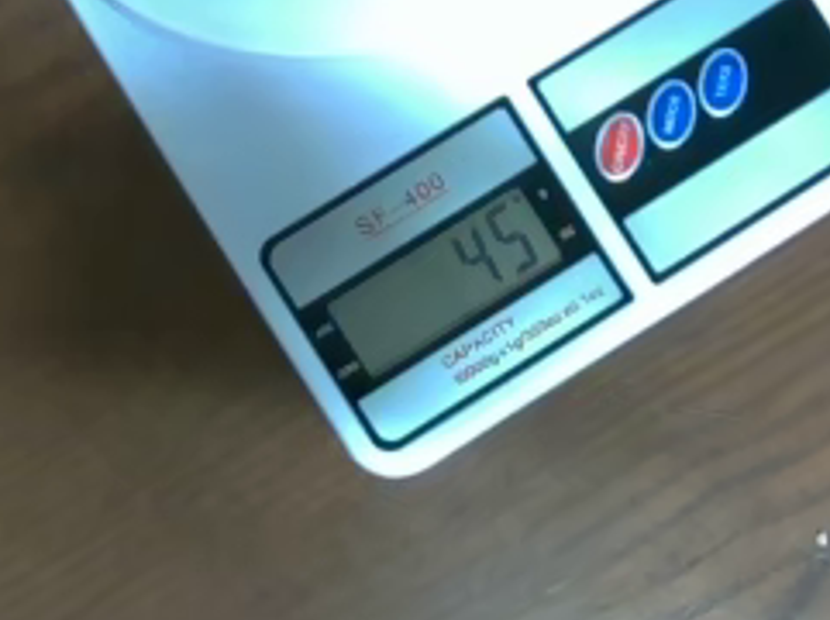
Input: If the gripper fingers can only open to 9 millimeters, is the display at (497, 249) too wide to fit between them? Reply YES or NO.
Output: YES
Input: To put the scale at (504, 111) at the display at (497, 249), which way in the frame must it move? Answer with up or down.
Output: down
